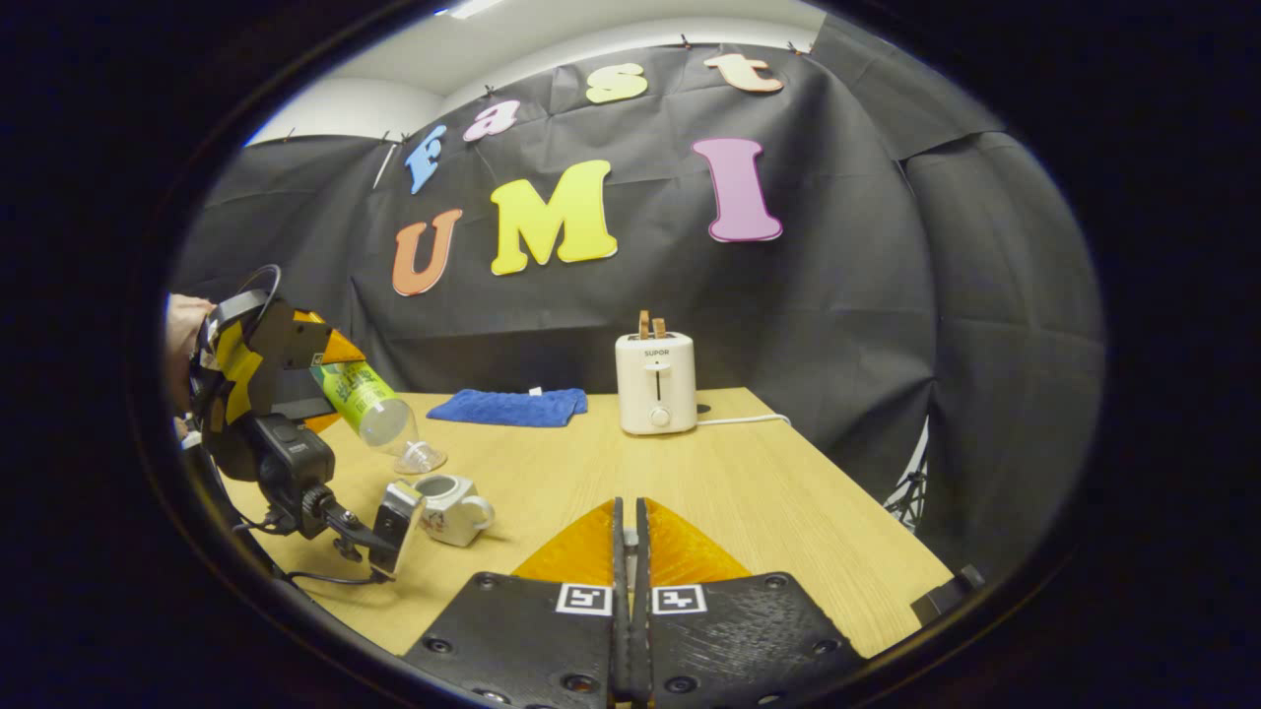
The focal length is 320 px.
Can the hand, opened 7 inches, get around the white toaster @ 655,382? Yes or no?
Yes
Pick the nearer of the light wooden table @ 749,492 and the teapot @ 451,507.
teapot
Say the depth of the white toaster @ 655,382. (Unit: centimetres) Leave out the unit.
49.7
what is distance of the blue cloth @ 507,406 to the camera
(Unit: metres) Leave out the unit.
0.675
